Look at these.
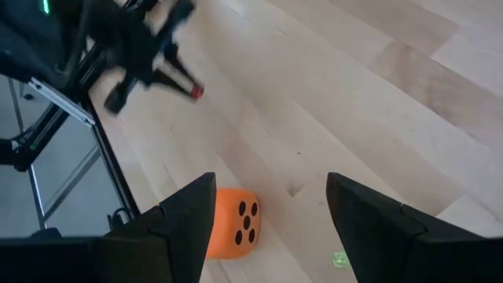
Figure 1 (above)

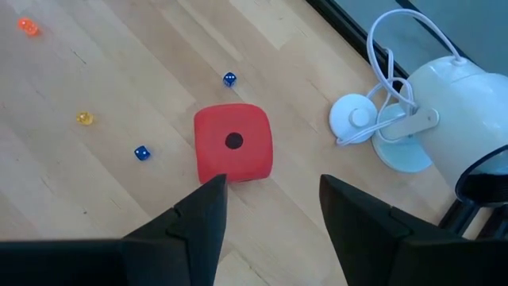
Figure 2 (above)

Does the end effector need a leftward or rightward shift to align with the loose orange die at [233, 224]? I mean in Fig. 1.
left
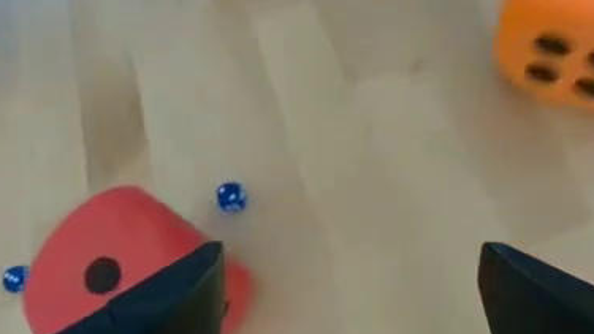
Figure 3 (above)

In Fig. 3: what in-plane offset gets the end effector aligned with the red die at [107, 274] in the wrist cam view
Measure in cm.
9.8 to the left and 6.5 down
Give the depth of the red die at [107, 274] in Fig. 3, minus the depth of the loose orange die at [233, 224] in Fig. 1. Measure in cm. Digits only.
-5.0
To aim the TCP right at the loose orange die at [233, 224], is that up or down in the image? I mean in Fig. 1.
down
